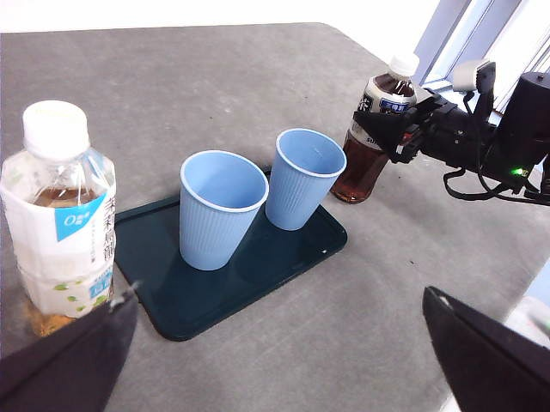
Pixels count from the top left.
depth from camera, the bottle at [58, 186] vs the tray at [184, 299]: closer
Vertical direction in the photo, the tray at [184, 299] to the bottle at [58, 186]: up.
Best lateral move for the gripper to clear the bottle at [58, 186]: right.
